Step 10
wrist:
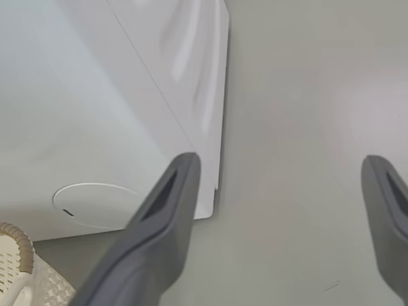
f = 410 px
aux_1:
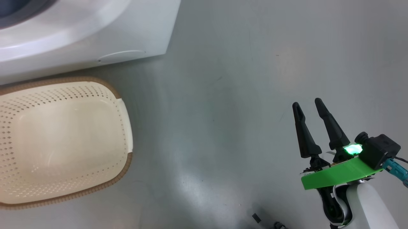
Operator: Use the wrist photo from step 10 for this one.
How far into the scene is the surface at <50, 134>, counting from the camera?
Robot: roughly 371 mm
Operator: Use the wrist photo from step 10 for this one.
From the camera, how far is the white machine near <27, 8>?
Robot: roughly 265 mm
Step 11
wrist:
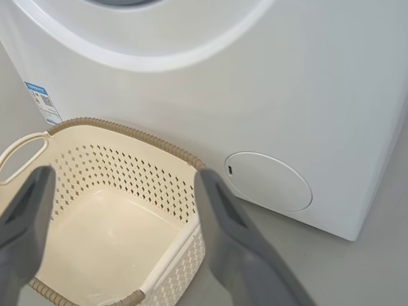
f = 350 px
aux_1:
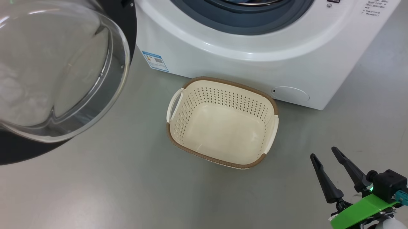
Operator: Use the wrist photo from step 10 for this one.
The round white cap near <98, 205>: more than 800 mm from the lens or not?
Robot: no
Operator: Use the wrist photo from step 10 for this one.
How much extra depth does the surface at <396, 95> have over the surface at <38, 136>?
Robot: roughly 126 mm
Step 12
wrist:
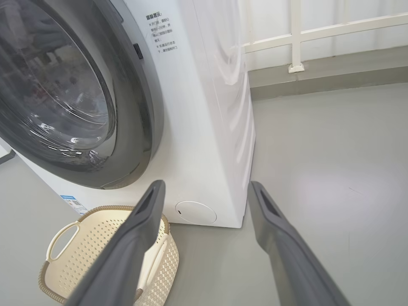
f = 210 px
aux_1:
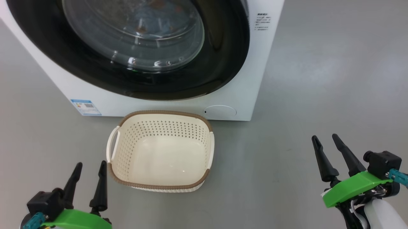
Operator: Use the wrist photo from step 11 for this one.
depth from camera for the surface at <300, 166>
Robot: roughly 400 mm
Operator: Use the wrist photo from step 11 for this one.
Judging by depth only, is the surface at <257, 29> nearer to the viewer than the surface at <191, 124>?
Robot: yes
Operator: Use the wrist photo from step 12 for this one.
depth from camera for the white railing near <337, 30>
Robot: roughly 867 mm
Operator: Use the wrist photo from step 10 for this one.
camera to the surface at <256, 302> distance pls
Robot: roughly 420 mm
